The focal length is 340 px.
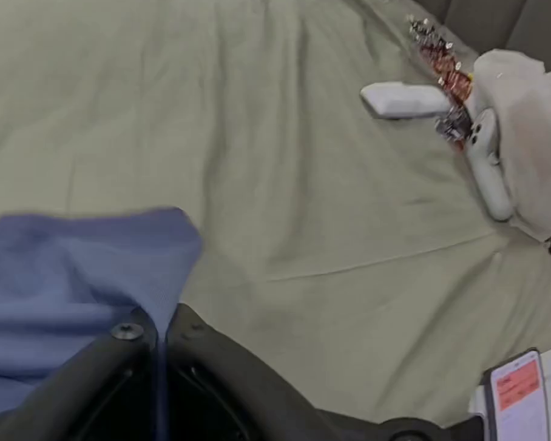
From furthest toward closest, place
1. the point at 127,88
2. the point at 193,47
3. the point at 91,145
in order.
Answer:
the point at 193,47 → the point at 127,88 → the point at 91,145

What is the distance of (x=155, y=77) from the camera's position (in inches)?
12.97

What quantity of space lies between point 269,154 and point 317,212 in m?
0.069

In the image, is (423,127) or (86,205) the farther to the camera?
(423,127)

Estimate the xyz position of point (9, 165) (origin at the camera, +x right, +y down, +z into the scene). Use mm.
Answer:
(-225, -41, 230)

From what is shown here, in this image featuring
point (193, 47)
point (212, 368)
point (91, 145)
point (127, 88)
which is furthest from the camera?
point (193, 47)

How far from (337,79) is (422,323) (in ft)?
0.939

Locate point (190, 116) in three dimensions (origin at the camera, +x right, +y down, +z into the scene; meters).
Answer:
(-0.079, -0.099, 0.311)

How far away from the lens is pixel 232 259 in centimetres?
24.8

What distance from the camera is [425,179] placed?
13.67 inches

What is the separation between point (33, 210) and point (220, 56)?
0.276m

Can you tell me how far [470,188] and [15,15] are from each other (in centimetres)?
66.3

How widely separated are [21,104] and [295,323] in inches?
12.83

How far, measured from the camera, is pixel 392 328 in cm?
25.5

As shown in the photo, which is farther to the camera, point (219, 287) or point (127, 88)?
point (127, 88)

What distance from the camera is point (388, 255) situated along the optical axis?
287 millimetres

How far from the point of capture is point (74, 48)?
0.328m

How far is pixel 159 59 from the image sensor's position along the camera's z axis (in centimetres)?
34.8

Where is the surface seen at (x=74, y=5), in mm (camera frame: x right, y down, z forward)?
(-289, -326, 385)

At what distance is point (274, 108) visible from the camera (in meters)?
0.343

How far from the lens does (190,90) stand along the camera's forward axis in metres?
0.330

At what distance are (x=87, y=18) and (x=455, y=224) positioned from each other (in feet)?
1.713

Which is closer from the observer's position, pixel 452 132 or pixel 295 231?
pixel 295 231
